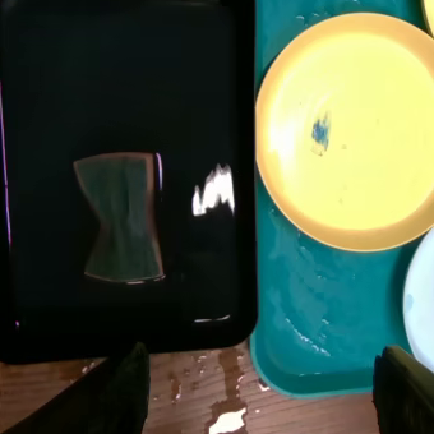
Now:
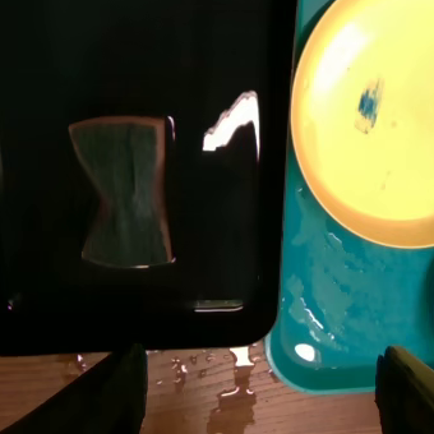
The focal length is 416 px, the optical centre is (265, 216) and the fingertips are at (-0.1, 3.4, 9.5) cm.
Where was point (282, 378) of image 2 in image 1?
[271, 385]
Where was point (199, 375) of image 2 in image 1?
[193, 388]
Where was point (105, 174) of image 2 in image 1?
[104, 199]
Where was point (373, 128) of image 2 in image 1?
[326, 151]
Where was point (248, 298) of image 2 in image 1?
[233, 307]
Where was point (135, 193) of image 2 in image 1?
[129, 215]
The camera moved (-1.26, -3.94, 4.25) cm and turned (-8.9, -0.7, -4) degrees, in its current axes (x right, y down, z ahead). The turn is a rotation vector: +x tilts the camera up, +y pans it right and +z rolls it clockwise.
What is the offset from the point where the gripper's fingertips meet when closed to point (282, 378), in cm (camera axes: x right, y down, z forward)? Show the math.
In image 1: (271, 385)
Lens distortion: small
With the camera's turn undone = (271, 385) rotated by (8.9, 0.7, 4) degrees = (267, 314)
Disparity in y = 314 − 378 = -64 px
Pixels from centre = 314 − 216 = 98 px
Depth = (focal length × move down − pixels from centre × move ahead) / disparity = (416 × (-3.94) − 98 × 4.25) / (-64) = (-1639.04 − 416.5) / (-64) = -2055.54 / (-64) = 32.1 cm
Right of the camera = (x − centre x) × depth / focal length = (282 − 265) × 32.1 / 416 = 1.3 cm
Down from the camera = (y − centre y) × depth / focal length = (378 − 216) × 32.1 / 416 = 12.5 cm
From the fingertips = (right, down, depth) − fingertips = (1.3, 12.5, 32.1) − (-0.1, 3.4, 9.5) = (1.4, 9.1, 22.6) cm
Between the fingers? no
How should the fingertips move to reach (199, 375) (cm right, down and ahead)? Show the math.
In image 1: (193, 388)
Lens distortion: small
With the camera's turn undone = (193, 388) rotated by (8.9, 0.7, 4) degrees = (193, 311)
Disparity in y = 311 − 375 = -64 px
Pixels from centre = 311 − 216 = 95 px
Depth = (focal length × move down − pixels from centre × move ahead) / disparity = (416 × (-3.94) − 95 × 4.25) / (-64) = (-1639.04 − 403.75) / (-64) = -2042.79 / (-64) = 31.9 cm
Right of the camera = (x − centre x) × depth / focal length = (199 − 265) × 31.9 / 416 = -5.1 cm
Down from the camera = (y − centre y) × depth / focal length = (375 − 216) × 31.9 / 416 = 12.2 cm
From the fingertips = (right, down, depth) − fingertips = (-5.1, 12.2, 31.9) − (-0.1, 3.4, 9.5) = (-5.0, 8.8, 22.4) cm
Between the fingers? no
